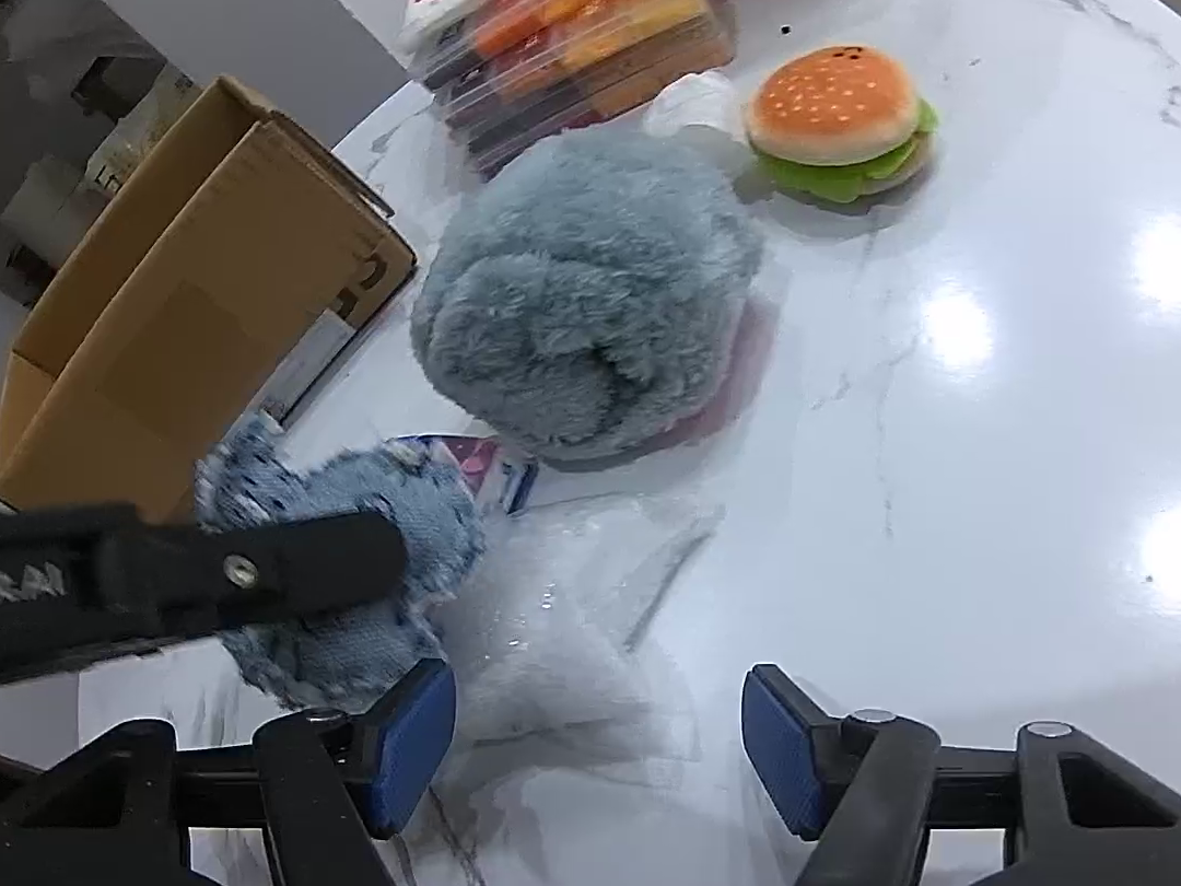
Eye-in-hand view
[request] Compared with the cardboard box at [242, 255], is the burger plush at [843, 127] on the right or the left in the picture?
[reply] right
[request] Quick check: is the grey fluffy plush at [582, 294] less than 50 mm wide? (Y/N)
[reply] N
[request] Which way, up or down in the image, would the grey fluffy plush at [582, 294] have to slide to end up at the burger plush at [843, 127]?
[reply] up
